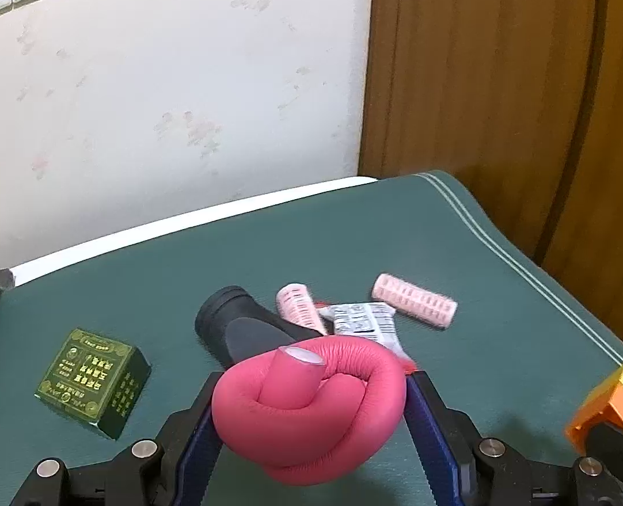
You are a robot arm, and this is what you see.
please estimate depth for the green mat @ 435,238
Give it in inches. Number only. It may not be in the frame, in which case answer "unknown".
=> 14.5
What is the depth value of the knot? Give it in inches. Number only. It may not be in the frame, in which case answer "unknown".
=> 3.5
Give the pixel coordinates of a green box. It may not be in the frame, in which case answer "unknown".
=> 95,382
